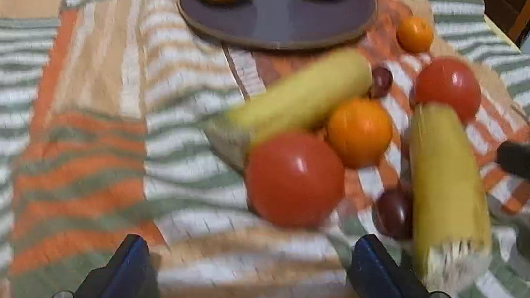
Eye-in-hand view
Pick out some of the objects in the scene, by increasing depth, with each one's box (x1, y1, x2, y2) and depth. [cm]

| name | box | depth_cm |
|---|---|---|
| yellow corn cob | [409, 104, 491, 294] | 9.3 |
| red tomato | [245, 132, 344, 227] | 12.1 |
| dark red grape | [374, 187, 413, 240] | 13.2 |
| red tomato | [413, 57, 481, 124] | 15.5 |
| yellow corn cob | [204, 49, 372, 170] | 15.7 |
| dark red grape | [370, 66, 393, 99] | 18.8 |

